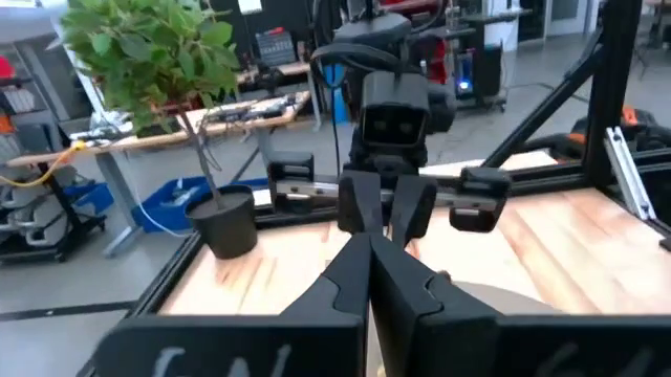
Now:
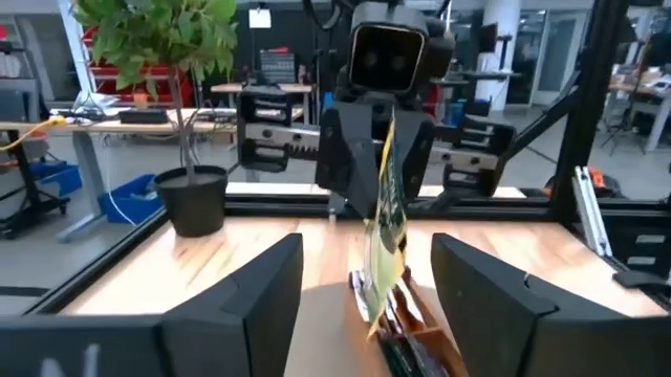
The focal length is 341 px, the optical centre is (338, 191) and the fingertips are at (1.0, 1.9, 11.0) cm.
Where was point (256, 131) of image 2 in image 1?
[285, 188]
